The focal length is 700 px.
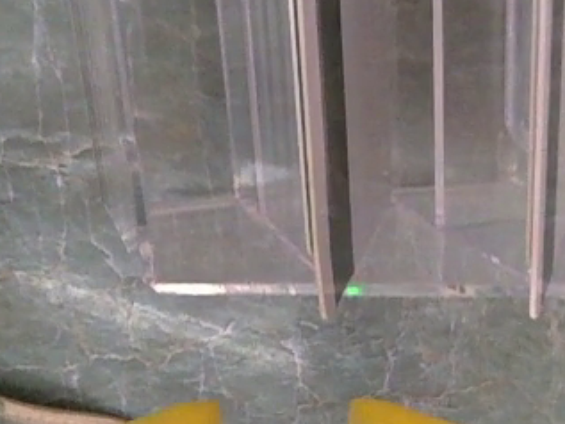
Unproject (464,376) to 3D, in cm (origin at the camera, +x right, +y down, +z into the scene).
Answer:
(4.8, 4.4, 18.8)

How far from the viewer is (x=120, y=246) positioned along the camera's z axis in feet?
0.568

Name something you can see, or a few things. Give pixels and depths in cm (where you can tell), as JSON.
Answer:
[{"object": "dark card", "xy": [318, 15], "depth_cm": 9.2}, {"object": "clear acrylic stand", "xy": [188, 104]}]

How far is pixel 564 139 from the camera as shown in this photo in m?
0.165

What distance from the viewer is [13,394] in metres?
0.188

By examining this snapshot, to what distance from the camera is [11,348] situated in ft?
0.599

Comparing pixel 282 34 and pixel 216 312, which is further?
pixel 216 312

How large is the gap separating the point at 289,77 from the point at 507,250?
0.229 ft

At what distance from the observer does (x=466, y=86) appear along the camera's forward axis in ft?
0.523

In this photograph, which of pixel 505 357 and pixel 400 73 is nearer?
pixel 400 73

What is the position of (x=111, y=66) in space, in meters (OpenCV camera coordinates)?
(-0.039, -0.033, 0.157)

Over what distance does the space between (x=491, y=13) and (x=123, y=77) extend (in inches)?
3.32

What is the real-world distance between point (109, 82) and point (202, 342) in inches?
2.78

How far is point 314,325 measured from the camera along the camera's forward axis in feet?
0.597

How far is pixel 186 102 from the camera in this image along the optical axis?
0.160 meters

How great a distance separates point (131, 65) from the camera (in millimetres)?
157

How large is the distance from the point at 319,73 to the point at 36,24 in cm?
8.7

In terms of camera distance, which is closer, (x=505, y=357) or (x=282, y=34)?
(x=282, y=34)
